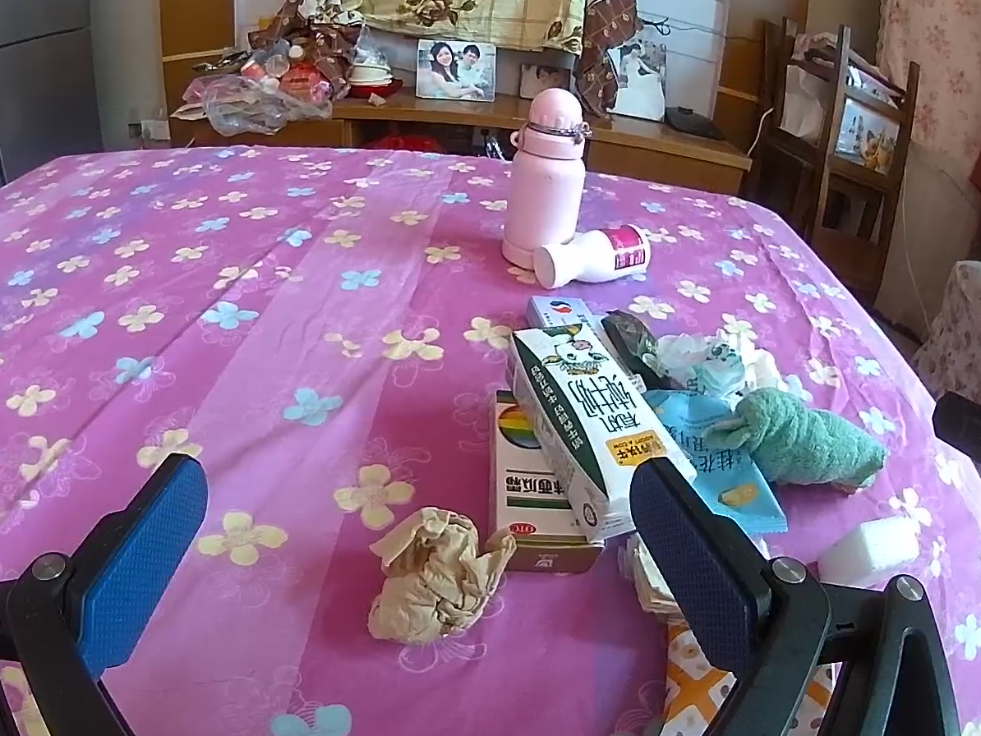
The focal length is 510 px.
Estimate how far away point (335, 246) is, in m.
0.497
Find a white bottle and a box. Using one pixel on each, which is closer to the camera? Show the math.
White bottle: at (596, 256), depth ~ 42.7 cm
Box: at (596, 426), depth ~ 21.1 cm
Depths: 21.1 < 42.7
Closer to the camera: box
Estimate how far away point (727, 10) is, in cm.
126.7
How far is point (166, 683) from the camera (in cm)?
15.6
